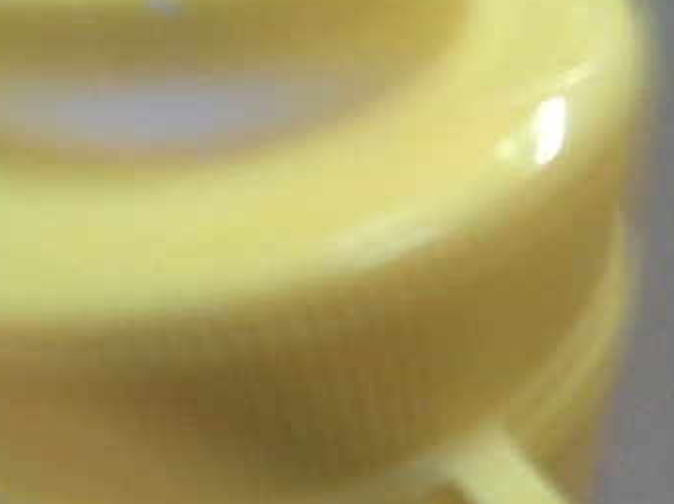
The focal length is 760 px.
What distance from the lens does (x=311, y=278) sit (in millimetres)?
100

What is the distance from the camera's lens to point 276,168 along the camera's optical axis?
0.118 meters

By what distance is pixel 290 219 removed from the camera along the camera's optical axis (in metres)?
0.109

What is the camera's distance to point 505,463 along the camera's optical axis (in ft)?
0.301

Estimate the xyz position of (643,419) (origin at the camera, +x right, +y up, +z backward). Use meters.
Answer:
(0.087, -0.048, -0.204)

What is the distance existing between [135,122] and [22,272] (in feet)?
0.100

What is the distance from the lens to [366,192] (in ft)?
0.381

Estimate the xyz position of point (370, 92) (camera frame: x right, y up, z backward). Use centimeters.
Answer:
(0.6, 2.9, -14.0)

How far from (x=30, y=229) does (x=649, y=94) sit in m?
0.277

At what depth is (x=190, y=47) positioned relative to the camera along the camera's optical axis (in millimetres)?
133

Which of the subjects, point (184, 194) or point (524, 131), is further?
point (524, 131)

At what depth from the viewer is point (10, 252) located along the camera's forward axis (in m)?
0.108

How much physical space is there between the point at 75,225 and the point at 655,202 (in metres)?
0.221

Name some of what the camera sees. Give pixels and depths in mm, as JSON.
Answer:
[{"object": "yellow mustard bottle", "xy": [254, 254], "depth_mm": 104}]

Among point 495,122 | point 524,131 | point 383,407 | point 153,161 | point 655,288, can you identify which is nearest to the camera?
point 383,407

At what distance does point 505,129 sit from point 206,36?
2.79 inches

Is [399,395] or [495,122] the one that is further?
[495,122]

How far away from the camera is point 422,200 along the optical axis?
0.384 feet
